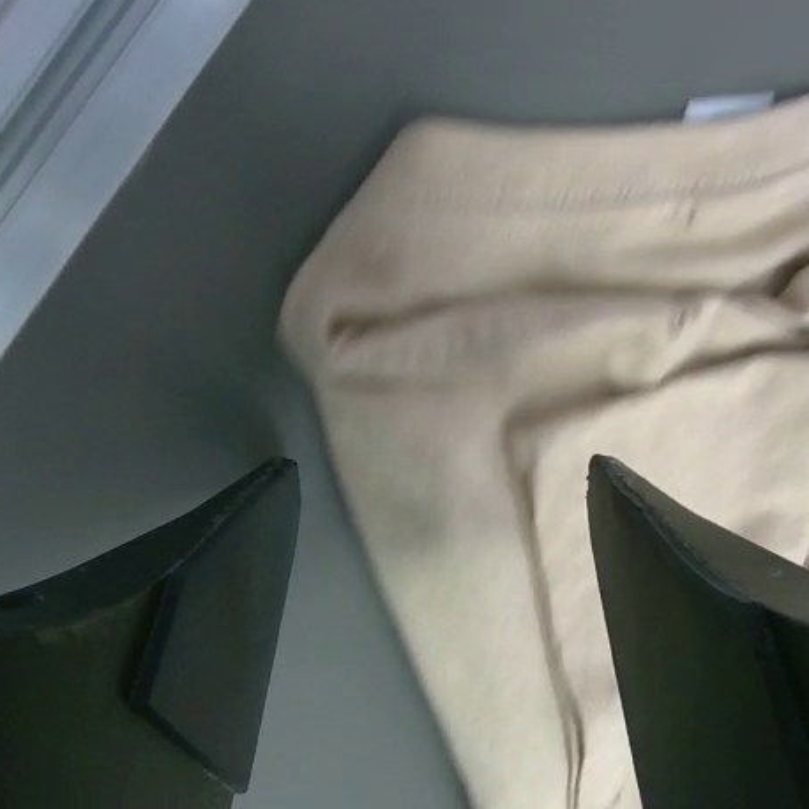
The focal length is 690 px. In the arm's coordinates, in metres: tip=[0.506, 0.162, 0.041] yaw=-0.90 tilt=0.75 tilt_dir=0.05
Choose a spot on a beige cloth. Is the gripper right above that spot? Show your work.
Beige cloth: pixel (732, 306)
Going straight down, the gripper lands at: (407, 449)
Gap right in the picture ≈ 0.097 m
Gap up in the picture ≈ 0.028 m
Picture right, in the arm's axes = (cos(yaw), sin(yaw)) = (cos(-0.90), sin(-0.90)) = (0.622, -0.783)
Picture up, in the arm's axes = (-sin(yaw), cos(yaw)) = (0.783, 0.622)
Move = gap right * picture right + gap up * picture up = 0.097 * (0.622, -0.783) + 0.028 * (0.783, 0.622) = (0.082, -0.059) m
New position = tip + move = (0.506, 0.162) + (0.082, -0.059) = (0.588, 0.103) m
Length of the move = sqrt(0.082^2 + (-0.059)^2) = 0.101 m
Lined up (within 0.02 m)? 0.101 >= 0.02, so no
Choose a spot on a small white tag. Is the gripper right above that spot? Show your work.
Small white tag: pixel (703, 110)
Going straight down, the gripper lands at: (407, 449)
Gap right in the picture ≈ 0.083 m
Gap up in the picture ≈ 0.079 m
Picture right, in the arm's axes = (cos(yaw), sin(yaw)) = (cos(-0.90), sin(-0.90)) = (0.622, -0.783)
Picture up, in the arm's axes = (-sin(yaw), cos(yaw)) = (0.783, 0.622)
Move = gap right * picture right + gap up * picture up = 0.083 * (0.622, -0.783) + 0.079 * (0.783, 0.622) = (0.113, -0.016) m
New position = tip + move = (0.506, 0.162) + (0.113, -0.016) = (0.619, 0.146) m
Length of the move = sqrt(0.113^2 + (-0.016)^2) = 0.114 m
Lined up (within 0.02 m)? 0.114 >= 0.02, so no
